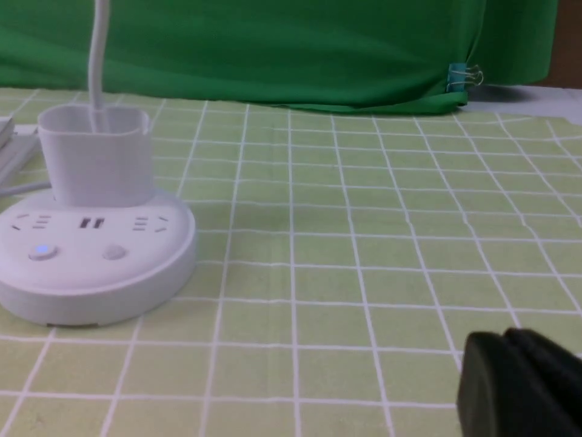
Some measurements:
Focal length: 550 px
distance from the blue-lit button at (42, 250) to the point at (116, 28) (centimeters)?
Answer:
32.3cm.
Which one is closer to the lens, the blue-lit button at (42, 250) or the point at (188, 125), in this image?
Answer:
The blue-lit button at (42, 250).
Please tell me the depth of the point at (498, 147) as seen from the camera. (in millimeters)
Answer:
579mm.
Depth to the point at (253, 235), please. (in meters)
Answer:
0.419m.
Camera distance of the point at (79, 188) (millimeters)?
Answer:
376mm.
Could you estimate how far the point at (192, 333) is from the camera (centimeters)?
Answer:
33.0cm.
